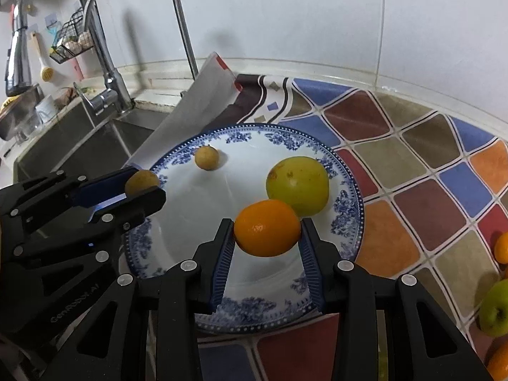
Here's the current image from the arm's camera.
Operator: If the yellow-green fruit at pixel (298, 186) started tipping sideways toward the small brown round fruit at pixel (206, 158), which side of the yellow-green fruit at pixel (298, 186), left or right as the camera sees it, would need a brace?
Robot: left
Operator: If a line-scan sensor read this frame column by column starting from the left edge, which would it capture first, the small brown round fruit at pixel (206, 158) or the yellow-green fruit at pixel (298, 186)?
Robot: the small brown round fruit
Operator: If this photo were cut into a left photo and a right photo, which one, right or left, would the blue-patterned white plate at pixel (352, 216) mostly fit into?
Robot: right
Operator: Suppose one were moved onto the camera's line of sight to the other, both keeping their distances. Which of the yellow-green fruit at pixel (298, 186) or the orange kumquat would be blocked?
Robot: the yellow-green fruit
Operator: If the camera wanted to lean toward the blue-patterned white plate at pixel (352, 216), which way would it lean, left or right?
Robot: right
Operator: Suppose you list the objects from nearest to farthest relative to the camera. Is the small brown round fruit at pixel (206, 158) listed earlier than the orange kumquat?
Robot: no
